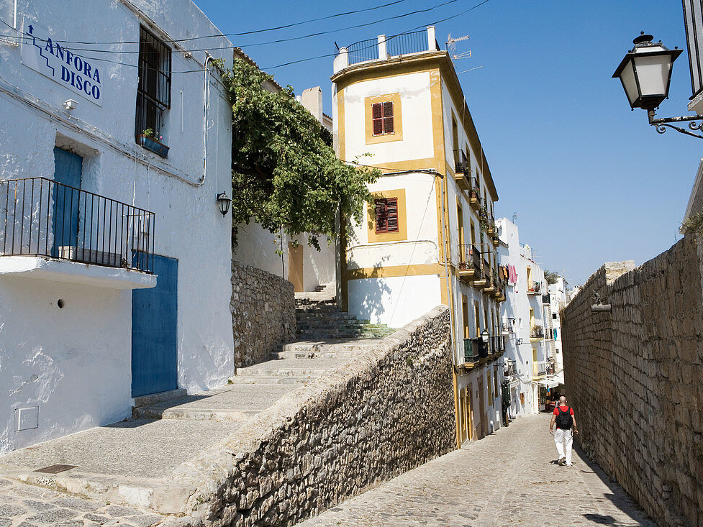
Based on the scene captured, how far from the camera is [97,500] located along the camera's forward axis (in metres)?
4.66

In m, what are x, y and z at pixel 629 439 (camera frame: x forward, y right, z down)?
(7.74, 3.91, 2.48)

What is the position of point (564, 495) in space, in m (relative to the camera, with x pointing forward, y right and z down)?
(8.08, 3.14, 3.41)

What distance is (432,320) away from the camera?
12462mm

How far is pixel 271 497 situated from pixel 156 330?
4232 mm

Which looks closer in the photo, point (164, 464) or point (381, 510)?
point (164, 464)

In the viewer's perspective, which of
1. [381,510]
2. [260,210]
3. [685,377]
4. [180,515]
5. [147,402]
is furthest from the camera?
[260,210]

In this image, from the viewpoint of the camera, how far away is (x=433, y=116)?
1537cm

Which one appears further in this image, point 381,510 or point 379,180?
point 379,180

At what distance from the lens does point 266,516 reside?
5155 millimetres

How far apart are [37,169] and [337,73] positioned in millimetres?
11457

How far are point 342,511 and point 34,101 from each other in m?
6.15

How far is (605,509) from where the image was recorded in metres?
7.01

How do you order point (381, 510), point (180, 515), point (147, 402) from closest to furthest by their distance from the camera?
point (180, 515)
point (381, 510)
point (147, 402)

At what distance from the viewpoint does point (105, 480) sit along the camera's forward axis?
16.0 ft

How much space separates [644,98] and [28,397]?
6.86 meters

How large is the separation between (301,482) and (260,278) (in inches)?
274

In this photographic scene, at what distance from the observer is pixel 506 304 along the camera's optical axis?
31.3m

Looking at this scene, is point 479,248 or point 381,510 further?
point 479,248

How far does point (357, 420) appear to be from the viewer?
761cm

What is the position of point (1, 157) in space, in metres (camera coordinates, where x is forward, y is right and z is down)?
(6.09, -3.94, -1.20)

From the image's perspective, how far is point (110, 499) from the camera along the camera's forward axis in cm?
466

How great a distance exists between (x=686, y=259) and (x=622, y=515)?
3602 millimetres
